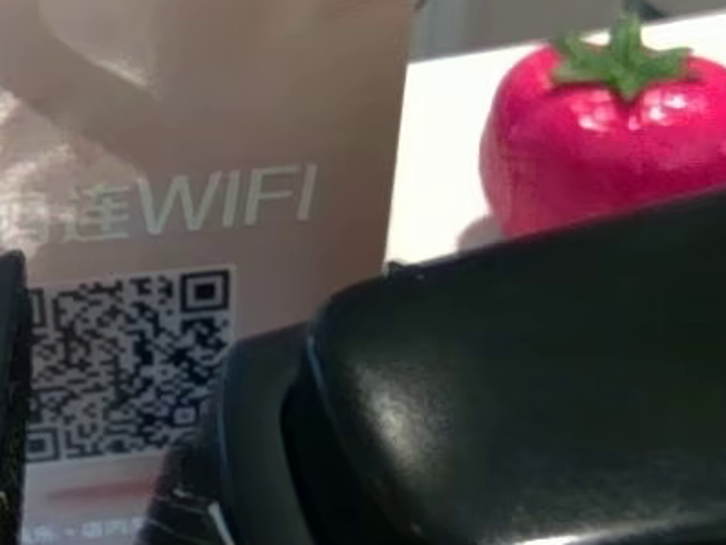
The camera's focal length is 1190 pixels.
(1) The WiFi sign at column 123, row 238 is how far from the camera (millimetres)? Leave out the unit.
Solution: 209
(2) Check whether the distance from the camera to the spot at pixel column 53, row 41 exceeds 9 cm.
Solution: yes
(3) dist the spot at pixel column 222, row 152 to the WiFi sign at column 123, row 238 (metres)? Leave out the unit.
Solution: 0.023
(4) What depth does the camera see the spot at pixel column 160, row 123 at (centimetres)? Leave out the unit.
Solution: 19.8
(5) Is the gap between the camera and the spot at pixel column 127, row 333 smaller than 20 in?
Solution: yes
